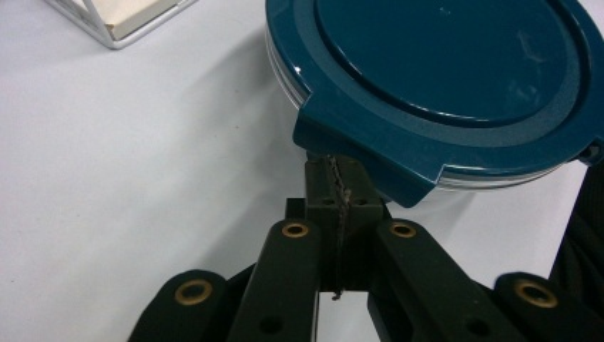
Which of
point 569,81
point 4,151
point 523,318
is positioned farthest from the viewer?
point 4,151

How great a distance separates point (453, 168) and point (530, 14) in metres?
0.101

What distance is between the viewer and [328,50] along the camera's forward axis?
0.112 meters

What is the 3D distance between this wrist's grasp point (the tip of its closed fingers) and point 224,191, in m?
0.066

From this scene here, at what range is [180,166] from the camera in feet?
0.529

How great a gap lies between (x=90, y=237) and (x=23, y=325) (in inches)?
1.55

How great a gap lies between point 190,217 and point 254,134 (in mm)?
56

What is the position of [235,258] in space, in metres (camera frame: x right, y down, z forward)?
(-0.031, 0.041, 0.145)

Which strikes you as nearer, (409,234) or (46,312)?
(409,234)

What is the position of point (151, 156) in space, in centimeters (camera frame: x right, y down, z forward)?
(-7.9, -0.8, 16.2)

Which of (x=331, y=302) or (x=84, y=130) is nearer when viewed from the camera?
(x=331, y=302)

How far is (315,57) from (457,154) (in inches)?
2.23

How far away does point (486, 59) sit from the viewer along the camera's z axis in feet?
0.385

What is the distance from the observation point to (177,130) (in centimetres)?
17.0

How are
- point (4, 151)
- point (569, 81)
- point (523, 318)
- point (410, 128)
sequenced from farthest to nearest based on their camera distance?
point (4, 151), point (569, 81), point (410, 128), point (523, 318)

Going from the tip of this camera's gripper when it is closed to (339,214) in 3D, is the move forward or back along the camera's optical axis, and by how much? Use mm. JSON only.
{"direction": "back", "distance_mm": 38}

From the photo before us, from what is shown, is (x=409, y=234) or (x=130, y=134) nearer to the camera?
(x=409, y=234)

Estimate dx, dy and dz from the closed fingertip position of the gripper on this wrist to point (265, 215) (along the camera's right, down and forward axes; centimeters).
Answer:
(-2.8, 1.5, 4.1)

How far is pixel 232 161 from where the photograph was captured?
0.165 m

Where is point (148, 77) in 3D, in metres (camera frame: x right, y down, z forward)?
(-0.091, -0.056, 0.183)

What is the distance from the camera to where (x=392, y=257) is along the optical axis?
6.4cm

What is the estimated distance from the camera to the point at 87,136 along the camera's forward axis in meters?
0.163

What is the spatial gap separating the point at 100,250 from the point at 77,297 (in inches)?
0.80

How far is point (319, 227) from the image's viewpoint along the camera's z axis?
0.077m

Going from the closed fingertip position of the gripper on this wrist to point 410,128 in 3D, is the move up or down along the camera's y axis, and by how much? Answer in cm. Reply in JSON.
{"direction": "up", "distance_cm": 2.1}

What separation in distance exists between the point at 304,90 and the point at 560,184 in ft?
0.570

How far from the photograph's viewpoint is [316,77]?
0.102 meters
